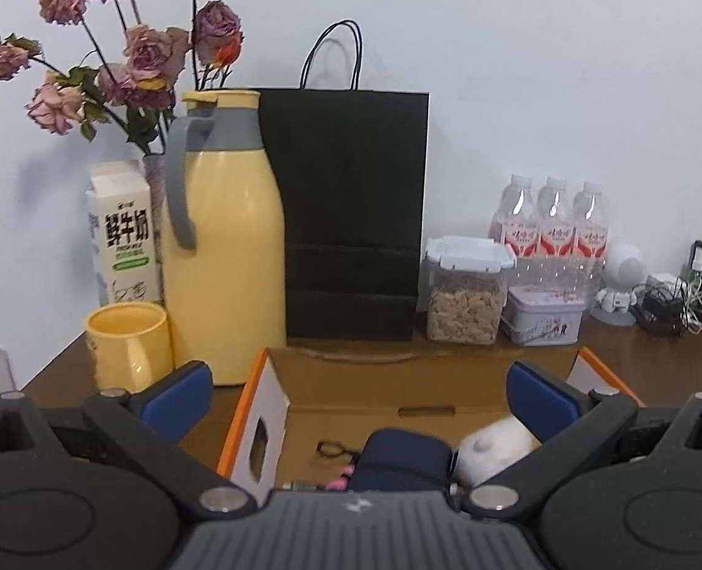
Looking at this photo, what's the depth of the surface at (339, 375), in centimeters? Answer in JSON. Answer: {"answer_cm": 44.0}
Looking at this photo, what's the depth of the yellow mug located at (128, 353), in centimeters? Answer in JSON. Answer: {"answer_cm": 40.6}
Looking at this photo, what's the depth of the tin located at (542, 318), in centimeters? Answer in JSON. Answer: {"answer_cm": 59.6}
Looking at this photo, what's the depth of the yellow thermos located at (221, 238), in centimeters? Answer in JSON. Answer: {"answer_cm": 44.0}
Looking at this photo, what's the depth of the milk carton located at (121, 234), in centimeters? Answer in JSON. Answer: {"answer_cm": 51.8}
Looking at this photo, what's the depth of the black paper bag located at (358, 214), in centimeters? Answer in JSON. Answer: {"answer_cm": 57.8}
